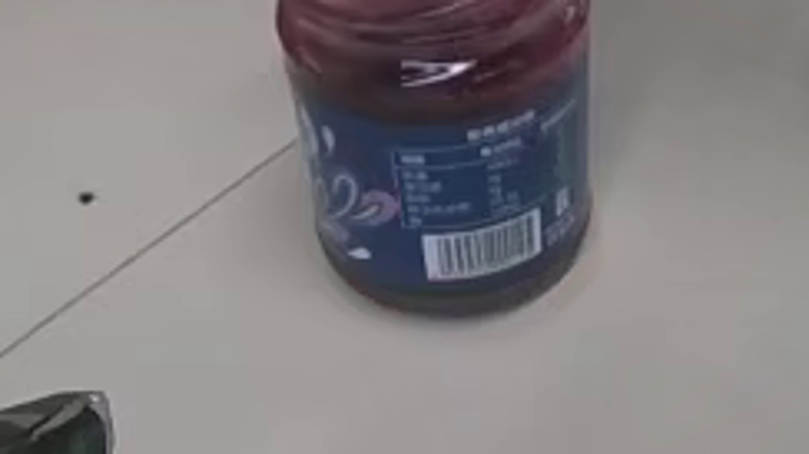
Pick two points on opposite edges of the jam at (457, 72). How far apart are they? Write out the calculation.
Physical span ≈ 5.3 cm
Edges: (291, 80), (586, 67)
Span in pixels = √((586 - 291)² + (80 - 67)²) = 295 px
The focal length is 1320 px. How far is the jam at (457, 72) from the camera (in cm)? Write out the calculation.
Depth = focal length × physical span / span in pixels = 1320 × 5.3 / 295 = 23.7 cm
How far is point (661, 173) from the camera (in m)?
0.294
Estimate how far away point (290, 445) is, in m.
0.250
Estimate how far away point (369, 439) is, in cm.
24.9
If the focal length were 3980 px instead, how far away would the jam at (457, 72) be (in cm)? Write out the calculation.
Depth = focal length × physical span / span in pixels = 3980 × 5.3 / 295 = 71.5 cm
